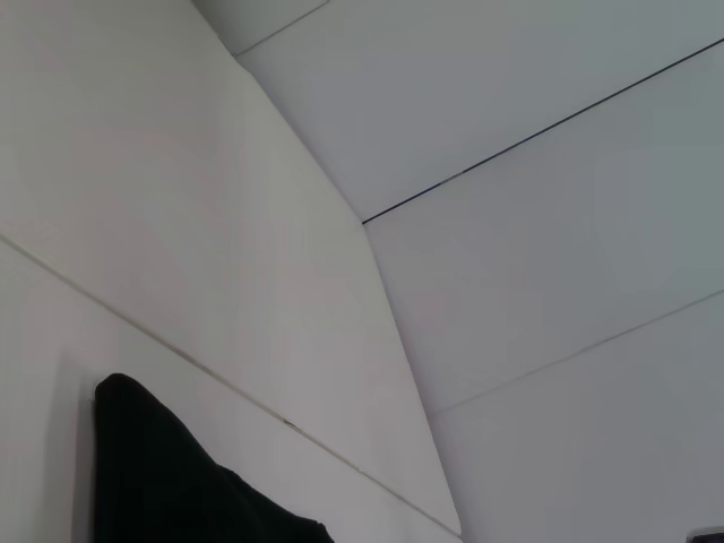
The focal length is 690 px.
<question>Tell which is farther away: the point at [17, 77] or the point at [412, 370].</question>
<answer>The point at [412, 370] is deeper.</answer>
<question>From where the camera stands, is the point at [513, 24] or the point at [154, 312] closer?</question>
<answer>The point at [154, 312] is nearer.</answer>
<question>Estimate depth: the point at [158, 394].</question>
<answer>39.8 cm.</answer>
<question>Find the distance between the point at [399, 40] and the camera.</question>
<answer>Approximately 96.8 cm.</answer>
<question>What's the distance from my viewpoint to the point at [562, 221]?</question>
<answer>Around 105.2 cm.</answer>
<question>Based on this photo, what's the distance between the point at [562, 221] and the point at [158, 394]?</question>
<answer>approx 79.6 cm</answer>
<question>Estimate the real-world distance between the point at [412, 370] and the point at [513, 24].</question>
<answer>~52.7 cm</answer>
